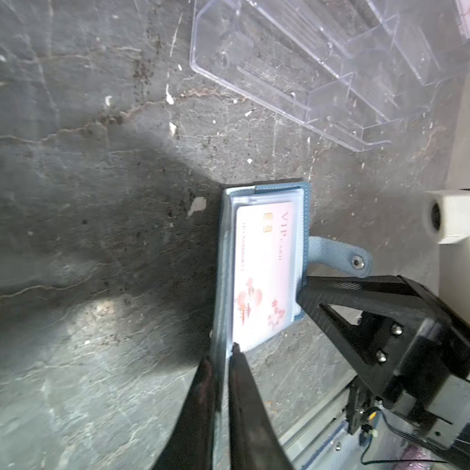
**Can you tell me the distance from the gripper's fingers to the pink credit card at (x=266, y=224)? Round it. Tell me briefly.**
The separation between the fingertips and the pink credit card at (x=266, y=224) measures 0.09 metres.

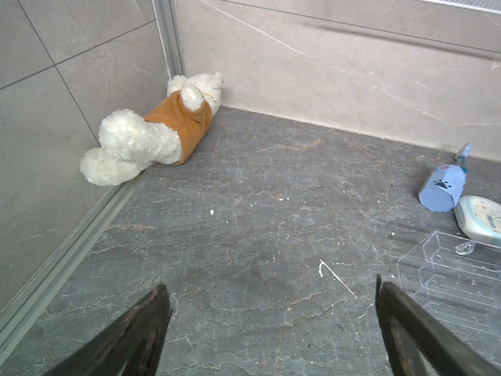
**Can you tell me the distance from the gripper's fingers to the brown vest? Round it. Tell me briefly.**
The separation between the fingertips and the brown vest measures 0.38 metres.

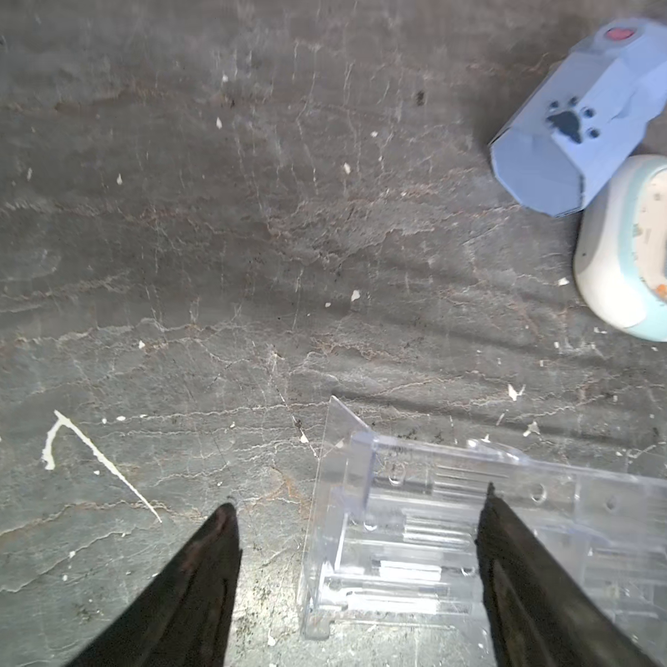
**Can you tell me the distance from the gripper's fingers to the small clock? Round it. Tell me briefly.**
The separation between the fingertips and the small clock measures 0.24 metres.

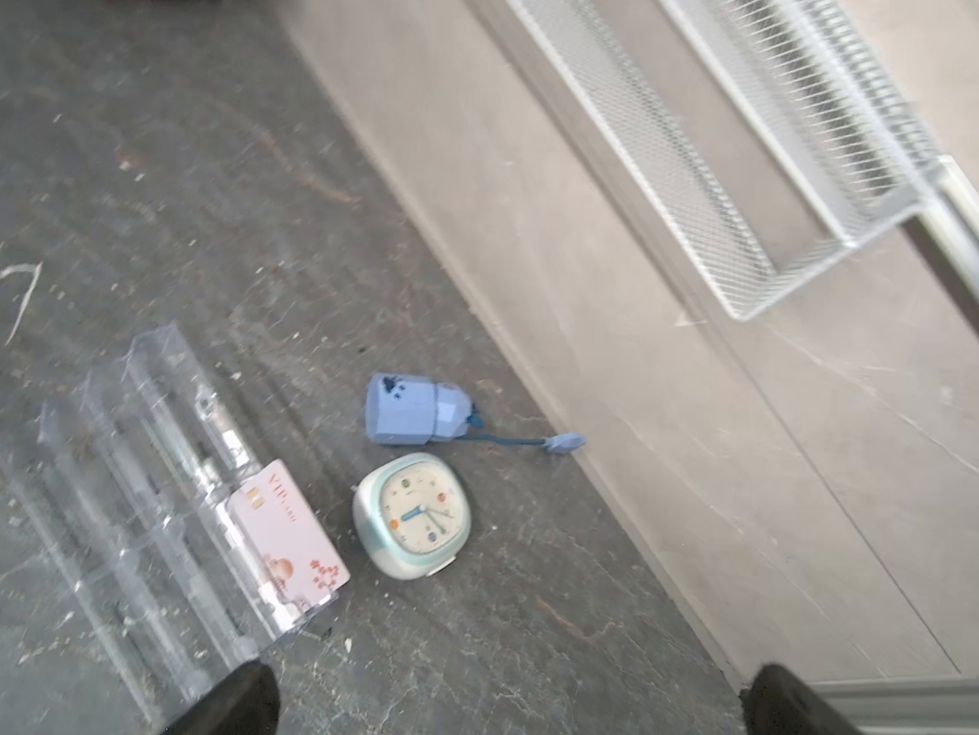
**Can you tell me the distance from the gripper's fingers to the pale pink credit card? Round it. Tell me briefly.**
The separation between the fingertips and the pale pink credit card measures 0.27 metres.

